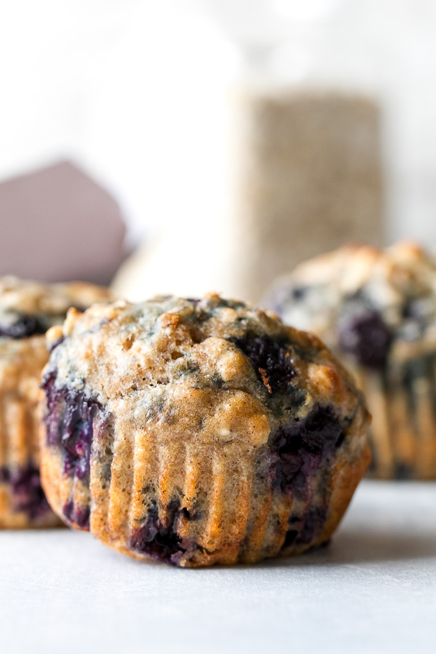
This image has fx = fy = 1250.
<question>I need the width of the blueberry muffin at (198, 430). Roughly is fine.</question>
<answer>70 millimetres.</answer>
